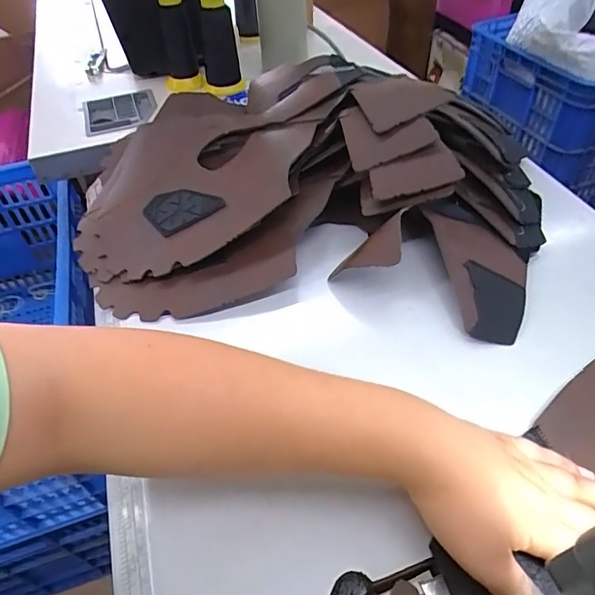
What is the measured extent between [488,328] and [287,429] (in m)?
0.213

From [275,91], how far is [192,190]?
0.589 ft

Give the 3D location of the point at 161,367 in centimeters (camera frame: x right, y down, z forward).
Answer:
(-7.1, 3.6, 24.0)

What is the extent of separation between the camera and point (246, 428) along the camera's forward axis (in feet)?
0.793

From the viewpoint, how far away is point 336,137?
0.471 metres

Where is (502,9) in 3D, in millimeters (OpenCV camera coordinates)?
(611, -860, 1375)

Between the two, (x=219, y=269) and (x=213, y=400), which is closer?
(x=213, y=400)

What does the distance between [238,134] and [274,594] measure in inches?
16.51

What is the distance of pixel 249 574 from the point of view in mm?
271

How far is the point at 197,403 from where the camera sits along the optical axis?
238 mm

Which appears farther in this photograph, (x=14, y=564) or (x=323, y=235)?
(x=14, y=564)

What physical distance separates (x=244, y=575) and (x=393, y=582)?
0.088m

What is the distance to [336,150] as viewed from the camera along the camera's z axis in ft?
1.545

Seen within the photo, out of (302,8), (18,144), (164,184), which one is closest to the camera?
(164,184)

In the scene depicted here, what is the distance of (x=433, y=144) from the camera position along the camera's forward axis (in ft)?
1.377

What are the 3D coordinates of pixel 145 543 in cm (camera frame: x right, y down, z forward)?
(-9.8, 15.8, 29.7)

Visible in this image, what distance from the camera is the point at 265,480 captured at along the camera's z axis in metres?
0.311

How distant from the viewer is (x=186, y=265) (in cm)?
41.9

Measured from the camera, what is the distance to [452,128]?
1.531ft

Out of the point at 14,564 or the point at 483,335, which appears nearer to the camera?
the point at 483,335

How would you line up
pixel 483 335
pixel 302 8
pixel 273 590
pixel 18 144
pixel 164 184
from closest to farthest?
pixel 273 590
pixel 483 335
pixel 164 184
pixel 302 8
pixel 18 144

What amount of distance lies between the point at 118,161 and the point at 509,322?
447 mm

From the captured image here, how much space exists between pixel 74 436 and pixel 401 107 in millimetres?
453
